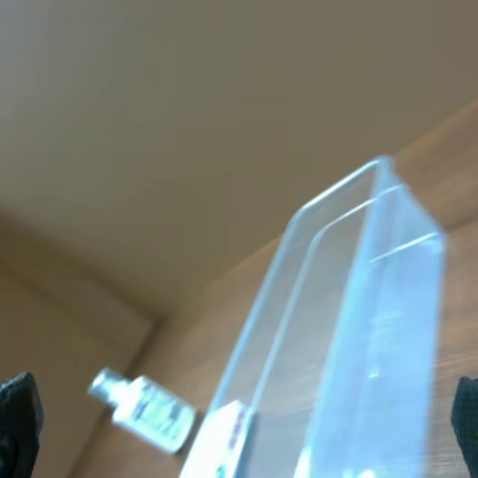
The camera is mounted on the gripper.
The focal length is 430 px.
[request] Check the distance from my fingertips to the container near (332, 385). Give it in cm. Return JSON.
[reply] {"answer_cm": 15.2}
